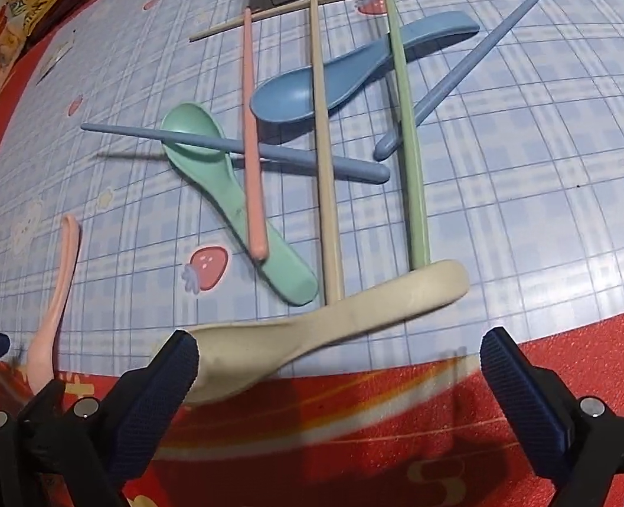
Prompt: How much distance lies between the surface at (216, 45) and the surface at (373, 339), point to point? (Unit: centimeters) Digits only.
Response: 25.1

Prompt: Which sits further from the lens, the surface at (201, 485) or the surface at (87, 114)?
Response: surface at (87, 114)

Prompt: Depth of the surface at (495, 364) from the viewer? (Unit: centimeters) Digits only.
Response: 9.4

